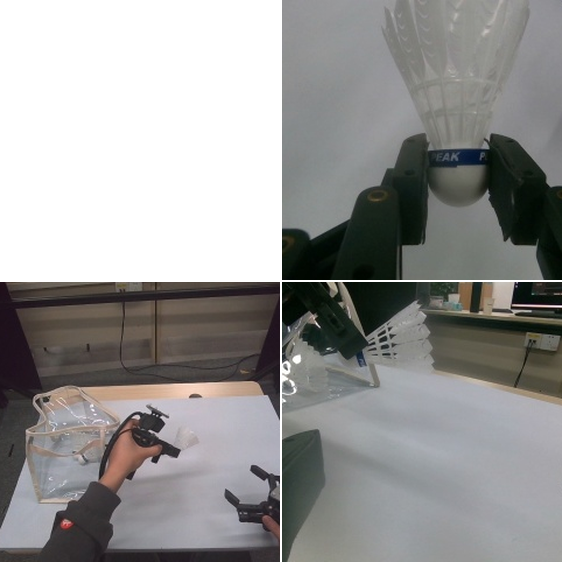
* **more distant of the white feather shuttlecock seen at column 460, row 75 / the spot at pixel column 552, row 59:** The spot at pixel column 552, row 59
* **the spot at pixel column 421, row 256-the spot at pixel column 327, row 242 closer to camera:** The spot at pixel column 327, row 242
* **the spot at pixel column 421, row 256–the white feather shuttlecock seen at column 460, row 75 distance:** 156 millimetres
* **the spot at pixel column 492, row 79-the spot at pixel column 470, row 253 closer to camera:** The spot at pixel column 492, row 79
